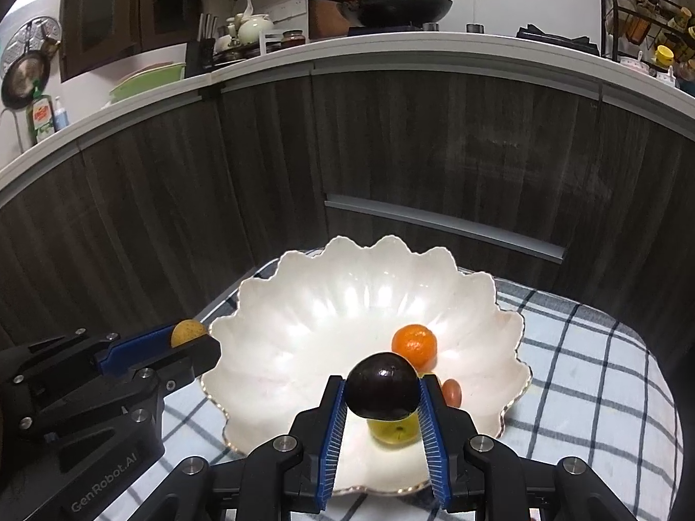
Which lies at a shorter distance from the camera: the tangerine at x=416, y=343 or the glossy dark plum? The glossy dark plum is the nearer one.
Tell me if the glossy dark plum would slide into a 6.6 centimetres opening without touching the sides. Yes.
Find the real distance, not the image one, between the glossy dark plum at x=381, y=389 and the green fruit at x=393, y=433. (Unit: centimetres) Best guess: 14.0 centimetres.
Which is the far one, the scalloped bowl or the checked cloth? The scalloped bowl is deeper.
